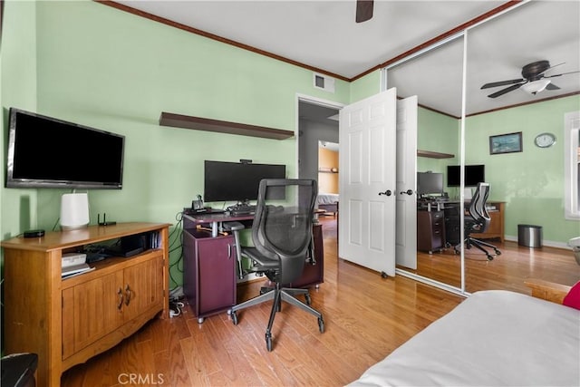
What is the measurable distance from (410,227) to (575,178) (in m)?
1.55

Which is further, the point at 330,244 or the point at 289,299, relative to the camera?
the point at 330,244

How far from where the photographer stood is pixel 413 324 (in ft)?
5.93

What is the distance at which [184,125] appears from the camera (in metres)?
2.28

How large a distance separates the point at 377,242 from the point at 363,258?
330mm

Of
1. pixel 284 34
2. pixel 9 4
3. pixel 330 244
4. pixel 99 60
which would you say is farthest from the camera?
pixel 330 244

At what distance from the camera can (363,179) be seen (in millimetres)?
3080

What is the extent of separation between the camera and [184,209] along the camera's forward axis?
2328 millimetres

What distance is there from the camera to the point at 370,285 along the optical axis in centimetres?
256

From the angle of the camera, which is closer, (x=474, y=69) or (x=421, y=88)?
(x=474, y=69)

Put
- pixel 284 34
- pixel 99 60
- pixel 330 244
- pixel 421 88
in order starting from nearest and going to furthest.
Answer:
pixel 99 60
pixel 284 34
pixel 421 88
pixel 330 244

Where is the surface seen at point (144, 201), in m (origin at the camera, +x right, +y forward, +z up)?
(-1.33, 2.16, -0.07)

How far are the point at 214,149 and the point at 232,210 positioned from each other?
2.34 ft

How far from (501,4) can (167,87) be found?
3.09 meters

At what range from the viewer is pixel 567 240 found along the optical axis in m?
2.57

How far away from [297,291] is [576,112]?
10.6 ft

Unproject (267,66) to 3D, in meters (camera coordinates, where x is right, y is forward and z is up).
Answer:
(-0.27, 2.85, 1.53)

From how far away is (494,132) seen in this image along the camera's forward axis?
2.89 m

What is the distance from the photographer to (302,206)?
182 centimetres

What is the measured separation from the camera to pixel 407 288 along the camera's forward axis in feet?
8.12

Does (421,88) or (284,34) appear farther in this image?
(421,88)

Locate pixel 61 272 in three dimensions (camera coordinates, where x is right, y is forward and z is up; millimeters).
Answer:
(-1151, 1188, -396)

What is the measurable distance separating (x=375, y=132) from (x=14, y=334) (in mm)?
3333
